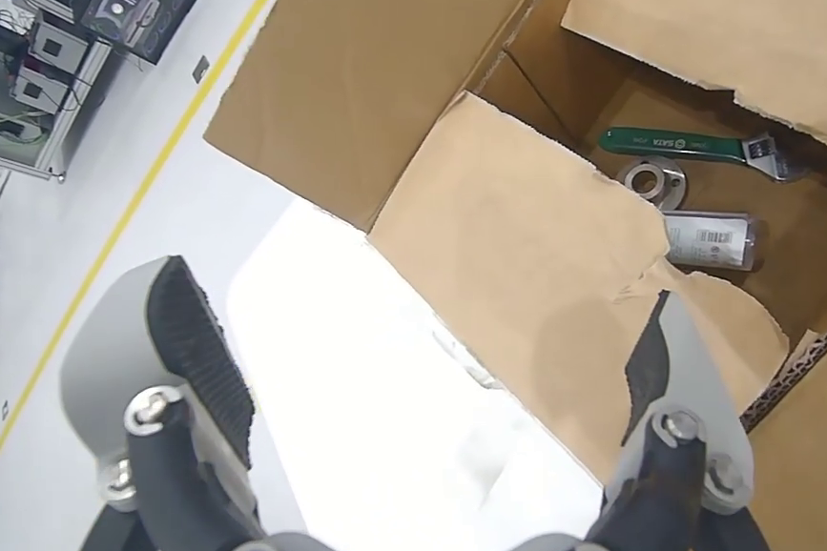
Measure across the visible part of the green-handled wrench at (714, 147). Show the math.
Real span ≈ 12.8 cm
Edges: (608, 129), (787, 160)
Span in the image = √((787 - 608)² + (160 - 129)²) = 182 px
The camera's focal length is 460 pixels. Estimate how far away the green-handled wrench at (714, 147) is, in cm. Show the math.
Distance = focal length × real span / span in the image = 460 × 12.8 / 182 = 32.4 cm
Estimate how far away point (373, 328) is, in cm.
51.5
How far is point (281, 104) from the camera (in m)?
0.280
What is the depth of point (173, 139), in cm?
216.4
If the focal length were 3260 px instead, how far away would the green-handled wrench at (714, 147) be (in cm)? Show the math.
Distance = focal length × real span / span in the image = 3260 × 12.8 / 182 = 229.3 cm
